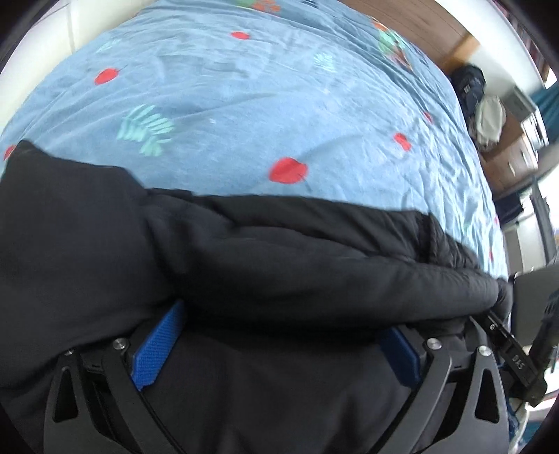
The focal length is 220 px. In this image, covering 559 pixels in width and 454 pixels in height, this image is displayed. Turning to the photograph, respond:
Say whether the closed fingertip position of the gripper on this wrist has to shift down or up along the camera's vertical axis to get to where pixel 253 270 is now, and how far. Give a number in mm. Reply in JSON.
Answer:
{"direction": "up", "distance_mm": 20}

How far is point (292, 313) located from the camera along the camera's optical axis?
9.3 centimetres

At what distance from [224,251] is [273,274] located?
0.02m

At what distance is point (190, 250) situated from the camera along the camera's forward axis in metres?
0.10

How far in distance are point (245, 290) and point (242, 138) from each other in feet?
0.58

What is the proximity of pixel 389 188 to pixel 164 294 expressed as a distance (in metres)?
0.28

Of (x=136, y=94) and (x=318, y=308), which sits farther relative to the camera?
(x=136, y=94)

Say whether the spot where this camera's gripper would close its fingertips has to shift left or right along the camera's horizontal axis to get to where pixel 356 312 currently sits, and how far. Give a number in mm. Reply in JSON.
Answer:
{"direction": "right", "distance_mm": 36}

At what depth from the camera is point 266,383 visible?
93mm

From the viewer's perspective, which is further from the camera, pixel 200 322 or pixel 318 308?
pixel 200 322

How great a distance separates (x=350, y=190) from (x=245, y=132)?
13.6 centimetres

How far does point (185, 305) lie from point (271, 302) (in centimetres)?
5.0

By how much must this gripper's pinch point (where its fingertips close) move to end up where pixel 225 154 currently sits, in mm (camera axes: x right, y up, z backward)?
(-51, 116, -72)

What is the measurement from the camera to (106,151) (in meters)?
0.17

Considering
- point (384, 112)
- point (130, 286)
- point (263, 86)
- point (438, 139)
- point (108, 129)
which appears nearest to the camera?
point (130, 286)

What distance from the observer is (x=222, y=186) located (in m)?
0.19

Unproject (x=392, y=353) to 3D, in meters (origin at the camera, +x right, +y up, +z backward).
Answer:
(0.053, -0.053, -0.076)

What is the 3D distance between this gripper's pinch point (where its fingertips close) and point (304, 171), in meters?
0.14

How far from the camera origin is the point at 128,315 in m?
0.08

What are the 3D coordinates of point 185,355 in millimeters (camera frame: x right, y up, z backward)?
(-50, -66, -97)

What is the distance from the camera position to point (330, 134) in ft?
0.85

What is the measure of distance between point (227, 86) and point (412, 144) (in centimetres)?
34.4

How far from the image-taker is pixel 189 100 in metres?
0.21

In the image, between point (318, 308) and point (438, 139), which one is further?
point (438, 139)

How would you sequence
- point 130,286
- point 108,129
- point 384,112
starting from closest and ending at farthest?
1. point 130,286
2. point 108,129
3. point 384,112

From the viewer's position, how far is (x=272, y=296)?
9.2cm

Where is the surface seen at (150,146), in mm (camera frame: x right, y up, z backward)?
(-132, 93, -183)
